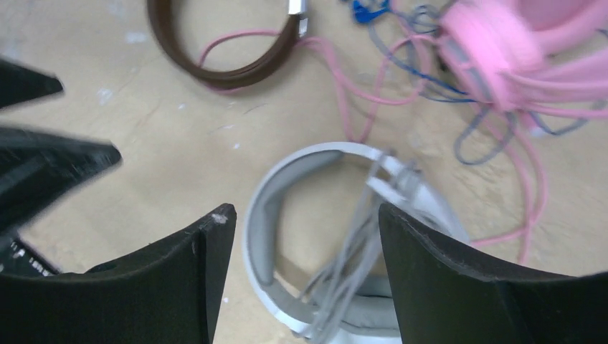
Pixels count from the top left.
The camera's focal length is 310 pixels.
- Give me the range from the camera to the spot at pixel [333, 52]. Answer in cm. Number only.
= 31.9
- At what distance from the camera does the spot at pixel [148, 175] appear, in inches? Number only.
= 13.0
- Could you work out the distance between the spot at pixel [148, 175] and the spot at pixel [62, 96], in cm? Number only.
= 12.5
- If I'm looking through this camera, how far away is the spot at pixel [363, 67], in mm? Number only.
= 319
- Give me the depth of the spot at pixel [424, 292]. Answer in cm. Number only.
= 9.1
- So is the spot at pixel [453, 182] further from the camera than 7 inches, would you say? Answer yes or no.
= Yes
